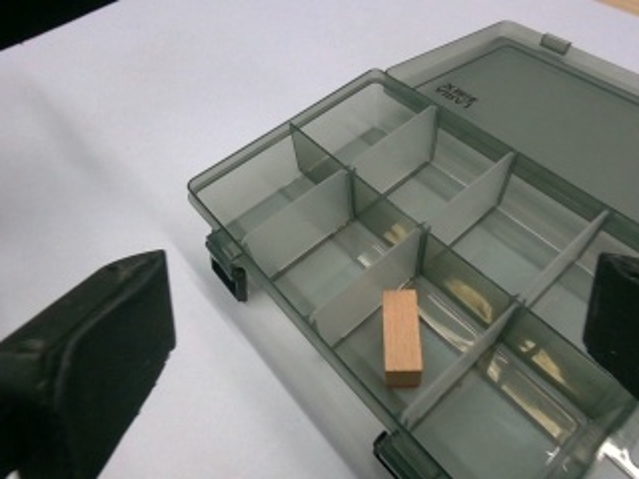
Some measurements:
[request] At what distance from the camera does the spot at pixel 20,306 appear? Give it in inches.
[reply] 9.2in
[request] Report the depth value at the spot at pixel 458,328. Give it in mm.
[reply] 198mm
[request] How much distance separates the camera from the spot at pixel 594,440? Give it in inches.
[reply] 6.4in
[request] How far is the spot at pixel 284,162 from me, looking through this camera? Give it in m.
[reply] 0.248m
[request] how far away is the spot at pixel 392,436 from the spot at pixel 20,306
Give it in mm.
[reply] 205mm
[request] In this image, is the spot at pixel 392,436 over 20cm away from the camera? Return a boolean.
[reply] False
